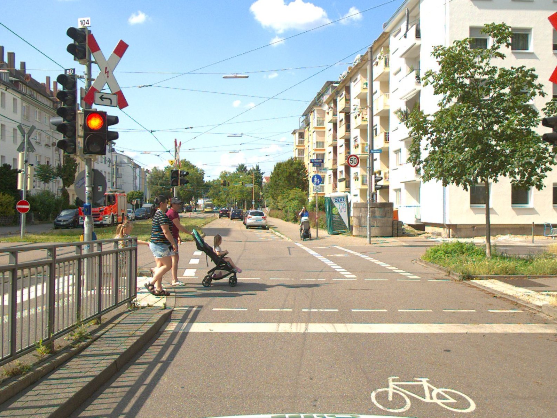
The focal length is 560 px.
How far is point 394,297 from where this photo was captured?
9.56 meters

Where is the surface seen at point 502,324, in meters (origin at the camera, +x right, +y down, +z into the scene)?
(2.91, 1.43, 7.29)

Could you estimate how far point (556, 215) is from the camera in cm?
3157

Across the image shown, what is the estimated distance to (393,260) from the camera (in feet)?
55.5

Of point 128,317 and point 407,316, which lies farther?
point 407,316

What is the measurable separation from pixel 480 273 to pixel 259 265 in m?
5.74

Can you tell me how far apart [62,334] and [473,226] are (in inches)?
1146

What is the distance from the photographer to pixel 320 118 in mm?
75328

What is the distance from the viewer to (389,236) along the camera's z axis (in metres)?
29.4

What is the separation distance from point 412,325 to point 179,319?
3083mm

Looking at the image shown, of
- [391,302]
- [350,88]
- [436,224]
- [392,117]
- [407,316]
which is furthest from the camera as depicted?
[350,88]

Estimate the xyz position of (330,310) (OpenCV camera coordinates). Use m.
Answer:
(0.78, 1.43, 8.35)

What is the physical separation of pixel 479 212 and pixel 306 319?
26.0 meters

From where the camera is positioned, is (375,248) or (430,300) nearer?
(430,300)

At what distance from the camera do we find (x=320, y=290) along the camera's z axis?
10342 millimetres

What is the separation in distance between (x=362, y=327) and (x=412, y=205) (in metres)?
32.9

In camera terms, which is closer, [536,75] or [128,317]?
[128,317]

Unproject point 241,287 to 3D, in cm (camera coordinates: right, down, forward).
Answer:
(-72, 143, 1078)

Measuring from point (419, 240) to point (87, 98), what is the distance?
2037 cm

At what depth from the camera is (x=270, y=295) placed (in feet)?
31.9

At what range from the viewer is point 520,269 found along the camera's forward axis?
12775mm

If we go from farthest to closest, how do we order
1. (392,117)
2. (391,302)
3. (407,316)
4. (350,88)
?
(350,88) > (392,117) > (391,302) > (407,316)

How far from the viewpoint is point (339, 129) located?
201 feet
